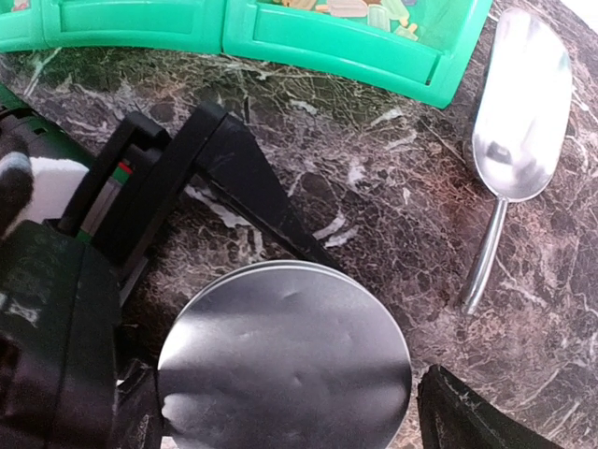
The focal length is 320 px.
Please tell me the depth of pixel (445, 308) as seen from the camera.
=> about 16.1 centimeters
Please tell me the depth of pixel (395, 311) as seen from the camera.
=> about 16.0 centimeters
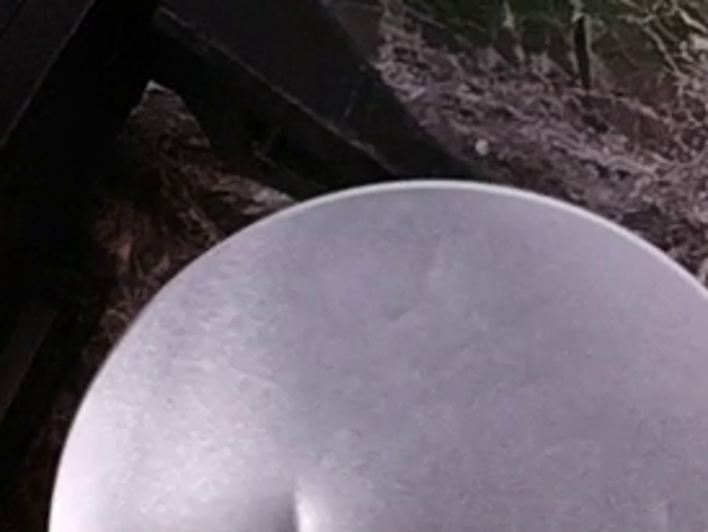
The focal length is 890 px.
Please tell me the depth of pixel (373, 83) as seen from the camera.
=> about 11.6 centimeters
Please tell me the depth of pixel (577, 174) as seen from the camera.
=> about 17.0 centimeters
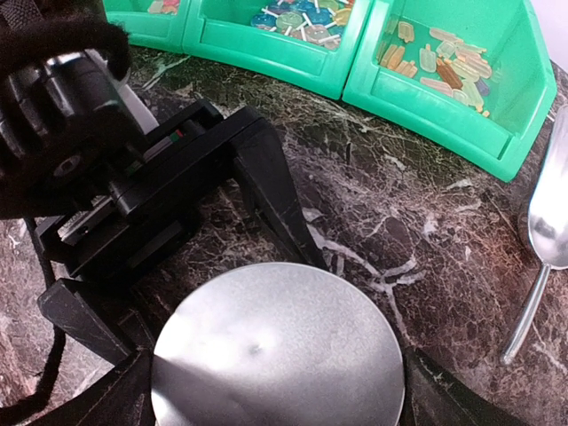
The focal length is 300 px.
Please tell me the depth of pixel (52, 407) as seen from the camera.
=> about 13.3 centimeters
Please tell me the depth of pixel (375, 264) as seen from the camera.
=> about 16.4 centimeters
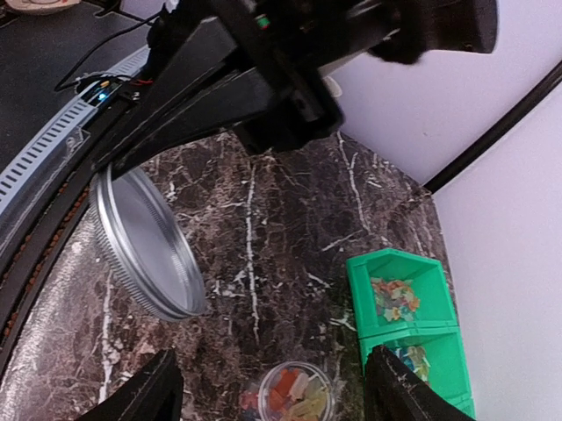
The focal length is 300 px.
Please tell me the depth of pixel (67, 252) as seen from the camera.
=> about 26.9 centimeters
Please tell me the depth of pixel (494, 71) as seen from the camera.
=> about 55.1 centimeters
